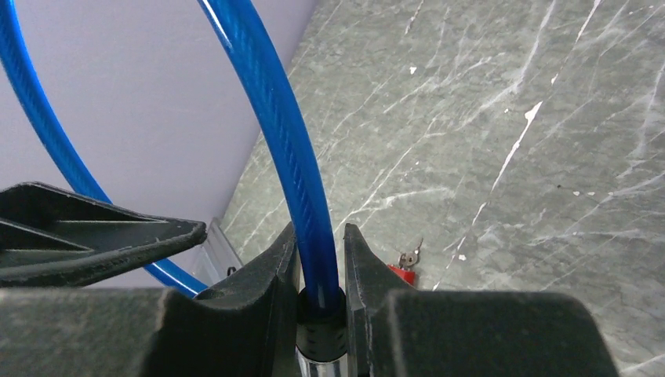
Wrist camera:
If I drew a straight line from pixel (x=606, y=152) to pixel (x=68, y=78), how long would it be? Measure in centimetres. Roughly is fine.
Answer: 71
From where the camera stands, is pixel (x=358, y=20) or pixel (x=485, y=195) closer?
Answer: pixel (x=485, y=195)
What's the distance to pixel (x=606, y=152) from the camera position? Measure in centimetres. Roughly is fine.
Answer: 29
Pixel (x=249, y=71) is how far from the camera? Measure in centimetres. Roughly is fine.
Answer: 9
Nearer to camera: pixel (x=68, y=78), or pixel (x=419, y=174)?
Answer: pixel (x=419, y=174)
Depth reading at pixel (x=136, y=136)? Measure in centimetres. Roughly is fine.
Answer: 62
